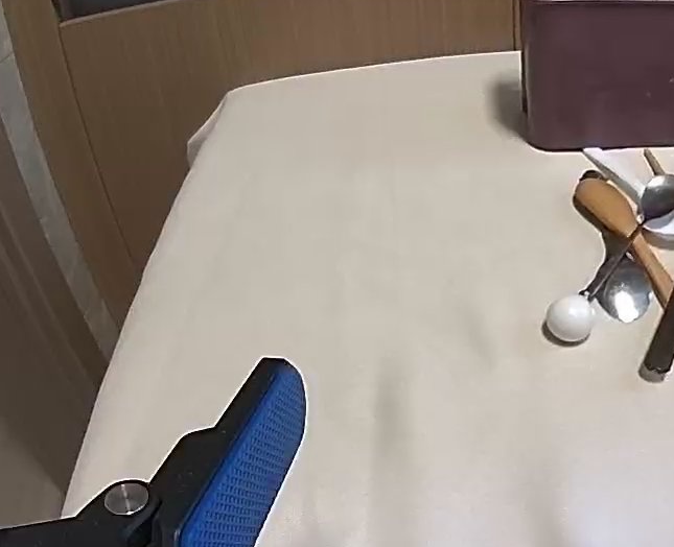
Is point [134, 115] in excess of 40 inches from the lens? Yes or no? No
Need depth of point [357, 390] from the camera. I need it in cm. 28.2 centimetres
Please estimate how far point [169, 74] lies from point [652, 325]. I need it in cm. 49.6 centimetres
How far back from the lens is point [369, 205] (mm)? 396 millimetres
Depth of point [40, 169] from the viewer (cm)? 64.4 centimetres
